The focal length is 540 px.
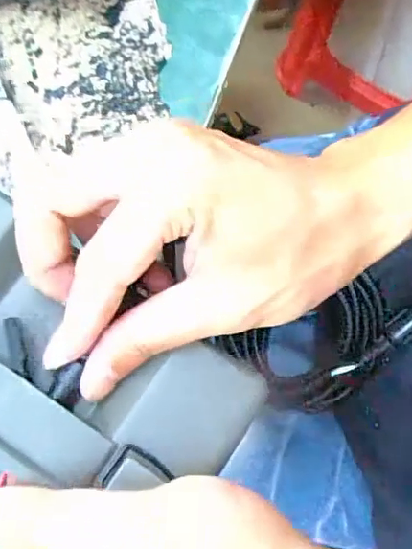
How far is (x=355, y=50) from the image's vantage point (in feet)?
3.792

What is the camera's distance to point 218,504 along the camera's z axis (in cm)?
18.2

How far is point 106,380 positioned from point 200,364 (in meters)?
0.036

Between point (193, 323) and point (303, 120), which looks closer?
point (193, 323)

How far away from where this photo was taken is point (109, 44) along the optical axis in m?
0.321

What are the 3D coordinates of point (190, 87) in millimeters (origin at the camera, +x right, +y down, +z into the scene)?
(-9, -112, 319)

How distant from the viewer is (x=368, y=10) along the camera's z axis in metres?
1.076

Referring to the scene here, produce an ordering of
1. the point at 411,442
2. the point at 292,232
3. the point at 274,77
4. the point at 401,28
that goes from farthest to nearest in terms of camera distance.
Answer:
the point at 274,77 → the point at 401,28 → the point at 411,442 → the point at 292,232

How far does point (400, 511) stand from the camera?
0.354 metres

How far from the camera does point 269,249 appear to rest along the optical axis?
18.2 centimetres

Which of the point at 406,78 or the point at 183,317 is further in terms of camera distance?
the point at 406,78

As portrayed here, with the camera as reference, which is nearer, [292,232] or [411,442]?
[292,232]

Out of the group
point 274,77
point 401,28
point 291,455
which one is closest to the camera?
point 291,455

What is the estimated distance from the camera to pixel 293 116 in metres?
1.444

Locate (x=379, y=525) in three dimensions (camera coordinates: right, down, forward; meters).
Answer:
(0.114, 0.164, 0.358)

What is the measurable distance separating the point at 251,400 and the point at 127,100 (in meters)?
0.196

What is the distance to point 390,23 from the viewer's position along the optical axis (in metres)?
1.115

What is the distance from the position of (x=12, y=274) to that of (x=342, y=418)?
259mm

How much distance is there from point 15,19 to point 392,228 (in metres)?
0.261

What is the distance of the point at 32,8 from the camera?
32.5 centimetres

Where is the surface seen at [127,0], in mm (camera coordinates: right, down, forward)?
(-48, -168, 326)

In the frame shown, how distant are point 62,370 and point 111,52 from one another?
20.9 cm

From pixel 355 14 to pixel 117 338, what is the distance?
1.097m
